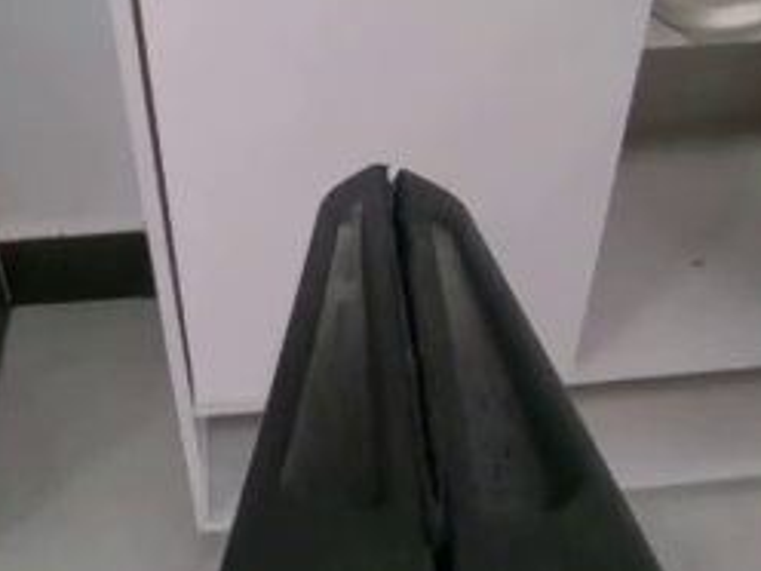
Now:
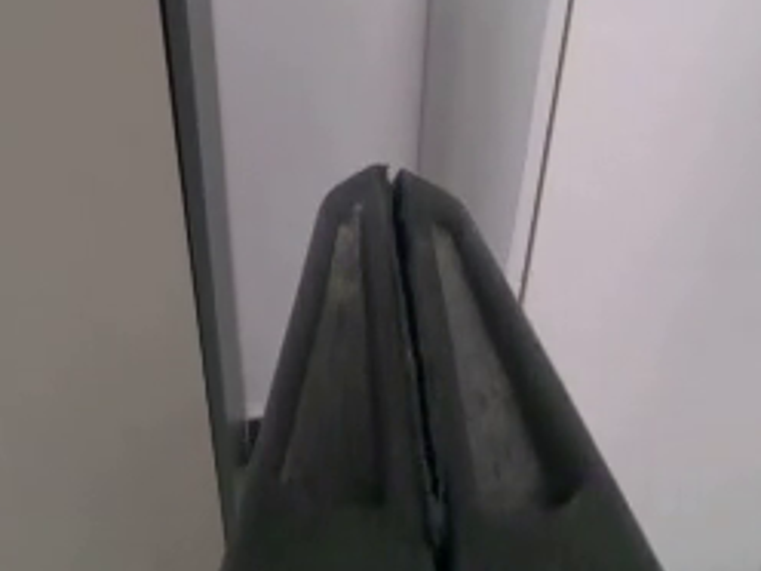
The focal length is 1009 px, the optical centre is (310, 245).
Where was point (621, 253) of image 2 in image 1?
out of view
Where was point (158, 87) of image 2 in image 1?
out of view
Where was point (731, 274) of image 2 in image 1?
out of view
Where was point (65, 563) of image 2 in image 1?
out of view
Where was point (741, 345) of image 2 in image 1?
out of view
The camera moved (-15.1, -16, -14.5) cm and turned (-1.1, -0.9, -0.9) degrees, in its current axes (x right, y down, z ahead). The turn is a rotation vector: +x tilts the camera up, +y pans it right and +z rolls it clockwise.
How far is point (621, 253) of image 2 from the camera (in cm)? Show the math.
In image 1: out of view, so can't triangulate
Depth ≈ 45.9 cm
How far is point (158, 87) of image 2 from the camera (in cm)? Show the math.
In image 1: out of view, so can't triangulate
Depth ≈ 40.3 cm
